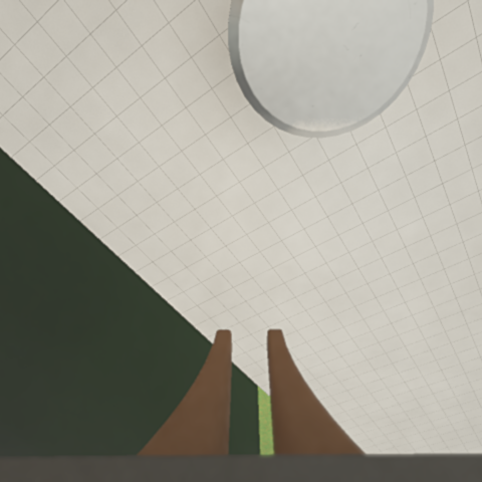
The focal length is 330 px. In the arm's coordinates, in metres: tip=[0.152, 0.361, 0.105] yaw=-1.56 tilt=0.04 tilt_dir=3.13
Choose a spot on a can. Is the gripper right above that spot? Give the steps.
Can: pixel (325, 58)
Where the gripper would land: (247, 159)
Gap right in the picture ≈ 0.030 m
Gap up in the picture ≈ 0.079 m
Picture right, in the arm's axes = (cos(yaw), sin(yaw)) = (cos(-1.56), sin(-1.56)) = (0.011, -1.000)
Picture up, in the arm's axes = (-sin(yaw), cos(yaw)) = (1.000, 0.011)
Move = gap right × picture right + gap up × picture up = 0.030 × (0.011, -1.000) + 0.079 × (1.000, 0.011) = (0.079, -0.029) m
New position = tip + move = (0.152, 0.361) + (0.079, -0.029) = (0.231, 0.332) m
Distance to move = √(0.079² + (-0.029)²) = 0.084 m
Lined up (within 0.02 m)? 0.084 ≥ 0.02, so no
